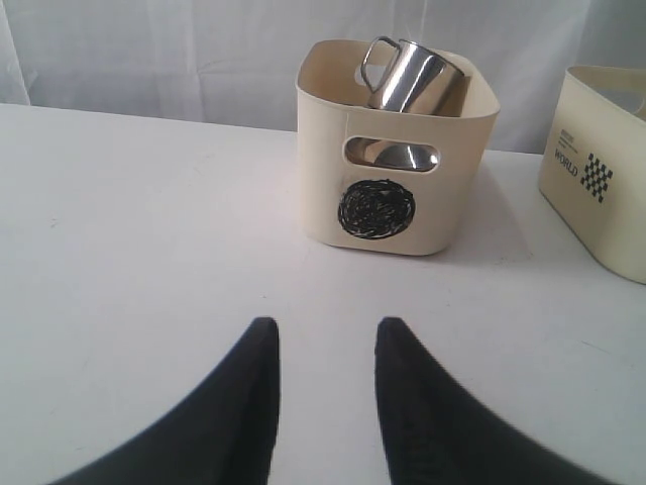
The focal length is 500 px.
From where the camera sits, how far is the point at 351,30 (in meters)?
0.698

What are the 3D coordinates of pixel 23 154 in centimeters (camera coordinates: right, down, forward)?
(-35.1, -7.8, 59.2)

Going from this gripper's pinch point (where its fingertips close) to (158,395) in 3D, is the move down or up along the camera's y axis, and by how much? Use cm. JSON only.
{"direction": "down", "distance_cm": 7.9}

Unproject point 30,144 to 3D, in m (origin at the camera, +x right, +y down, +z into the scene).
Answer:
(-0.357, -0.092, 0.616)

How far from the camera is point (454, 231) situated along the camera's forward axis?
47.9cm

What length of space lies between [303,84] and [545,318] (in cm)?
29.3

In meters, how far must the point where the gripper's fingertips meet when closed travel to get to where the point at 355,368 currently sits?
0.241

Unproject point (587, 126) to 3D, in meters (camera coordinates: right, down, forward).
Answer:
(0.267, -0.093, 0.503)

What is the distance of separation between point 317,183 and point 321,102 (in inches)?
3.01

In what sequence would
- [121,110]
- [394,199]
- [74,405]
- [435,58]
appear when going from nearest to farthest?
[74,405]
[394,199]
[435,58]
[121,110]

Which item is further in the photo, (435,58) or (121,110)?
(121,110)

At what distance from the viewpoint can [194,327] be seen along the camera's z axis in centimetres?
36.8

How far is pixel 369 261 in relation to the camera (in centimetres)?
46.2

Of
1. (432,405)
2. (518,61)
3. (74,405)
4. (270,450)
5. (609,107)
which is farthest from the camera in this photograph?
(518,61)

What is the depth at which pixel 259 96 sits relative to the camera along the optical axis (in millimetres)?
749

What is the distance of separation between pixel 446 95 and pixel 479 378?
31.1 centimetres

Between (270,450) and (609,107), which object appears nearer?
(270,450)

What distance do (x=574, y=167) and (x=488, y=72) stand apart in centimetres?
24.1

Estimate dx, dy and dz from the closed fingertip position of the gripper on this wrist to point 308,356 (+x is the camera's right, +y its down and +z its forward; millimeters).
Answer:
(-11, 65, 234)

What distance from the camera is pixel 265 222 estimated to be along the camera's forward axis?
50.6 cm

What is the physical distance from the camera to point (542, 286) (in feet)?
1.490

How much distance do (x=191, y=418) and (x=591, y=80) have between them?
2.107 feet

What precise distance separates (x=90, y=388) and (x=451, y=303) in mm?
278

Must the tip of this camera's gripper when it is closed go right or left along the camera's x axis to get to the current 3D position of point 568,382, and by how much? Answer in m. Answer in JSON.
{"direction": "right", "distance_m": 0.173}

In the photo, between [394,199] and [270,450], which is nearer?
[270,450]

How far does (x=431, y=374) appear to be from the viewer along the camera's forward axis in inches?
3.53

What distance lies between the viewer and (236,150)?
2.155 feet
